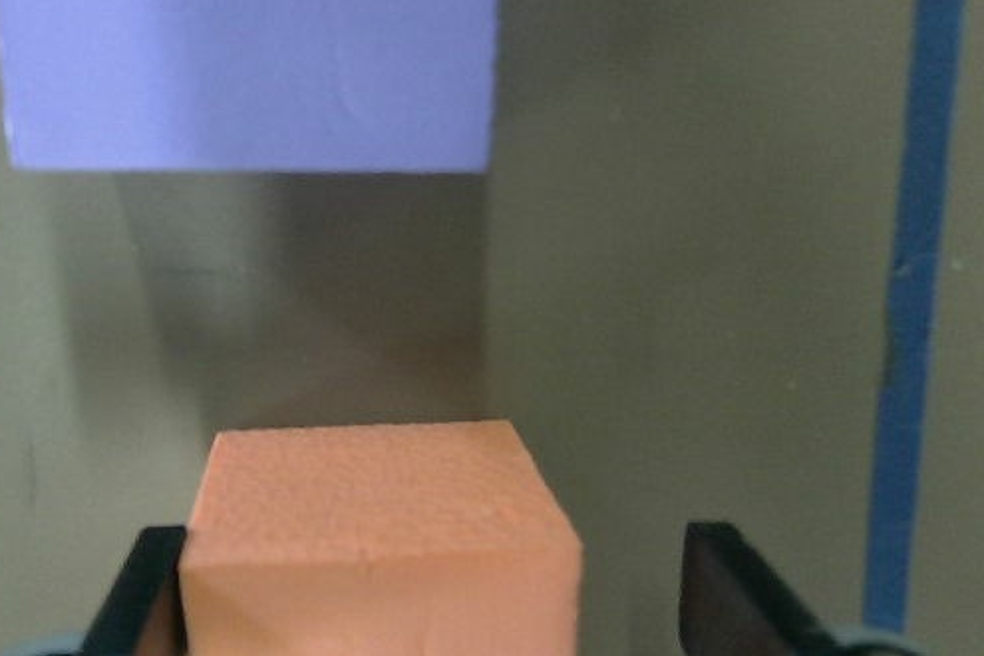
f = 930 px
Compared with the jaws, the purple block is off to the left.
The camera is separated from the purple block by 11.7 cm.
